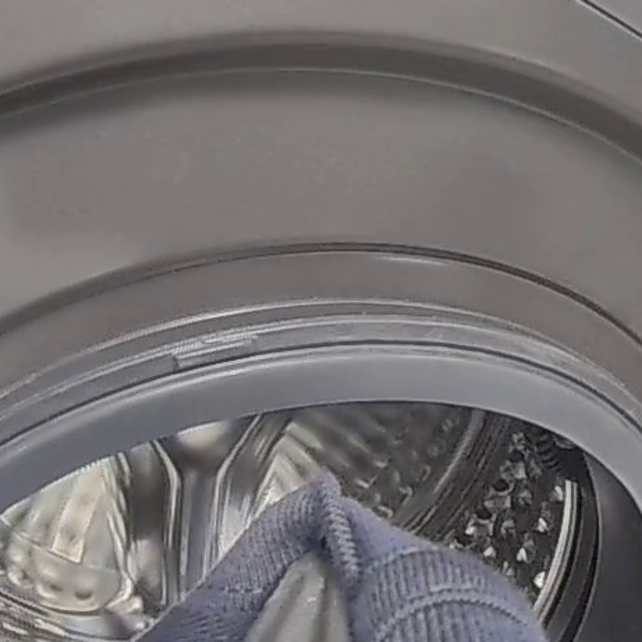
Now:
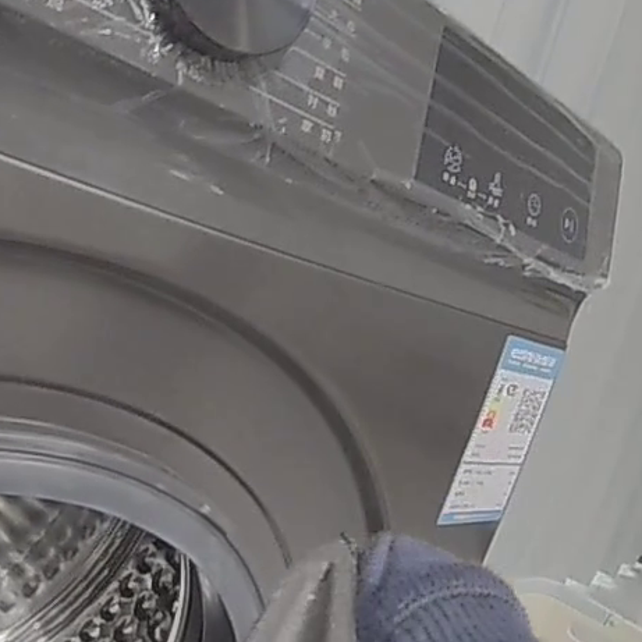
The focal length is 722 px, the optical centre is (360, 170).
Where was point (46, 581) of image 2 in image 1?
hidden
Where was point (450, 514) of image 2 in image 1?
out of view
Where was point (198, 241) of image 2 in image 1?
out of view
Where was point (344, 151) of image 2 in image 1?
out of view
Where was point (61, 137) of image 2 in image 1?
out of view
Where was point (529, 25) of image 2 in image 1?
out of view
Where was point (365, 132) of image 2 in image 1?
out of view
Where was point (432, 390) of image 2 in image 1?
out of view
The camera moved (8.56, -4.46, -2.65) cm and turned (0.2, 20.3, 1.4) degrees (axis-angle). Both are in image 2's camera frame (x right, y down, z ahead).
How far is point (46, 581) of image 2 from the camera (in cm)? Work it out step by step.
In image 1: hidden, so can't triangulate
Depth ≈ 53.1 cm
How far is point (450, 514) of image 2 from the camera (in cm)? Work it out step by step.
In image 1: out of view, so can't triangulate
Depth ≈ 38.2 cm
